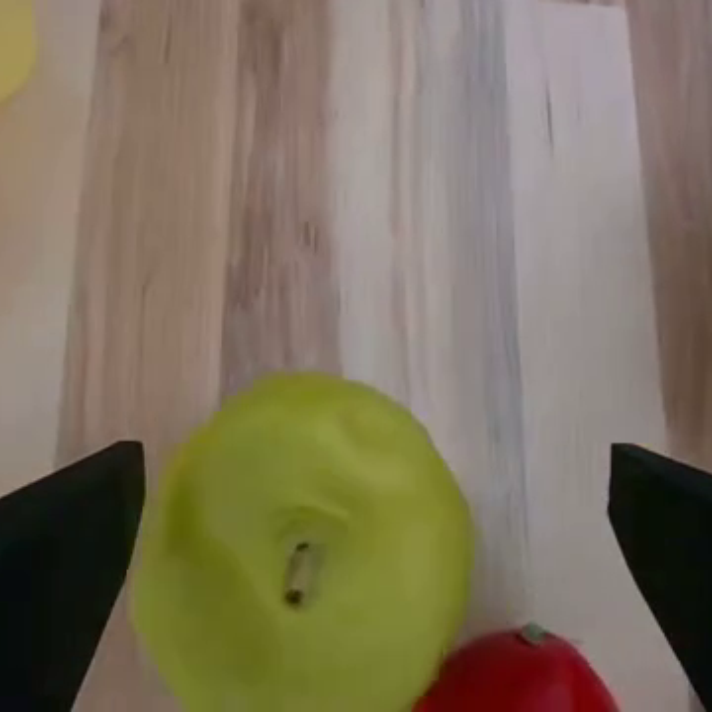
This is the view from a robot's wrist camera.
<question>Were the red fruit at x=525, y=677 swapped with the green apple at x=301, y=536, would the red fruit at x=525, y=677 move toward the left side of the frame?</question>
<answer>yes</answer>
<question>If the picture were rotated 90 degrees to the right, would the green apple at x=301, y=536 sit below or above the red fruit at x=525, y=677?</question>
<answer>above</answer>
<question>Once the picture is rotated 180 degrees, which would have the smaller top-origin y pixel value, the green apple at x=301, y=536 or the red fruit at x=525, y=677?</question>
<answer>the red fruit</answer>
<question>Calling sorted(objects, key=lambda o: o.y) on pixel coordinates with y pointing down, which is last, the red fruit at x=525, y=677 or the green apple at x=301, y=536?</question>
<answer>the red fruit</answer>
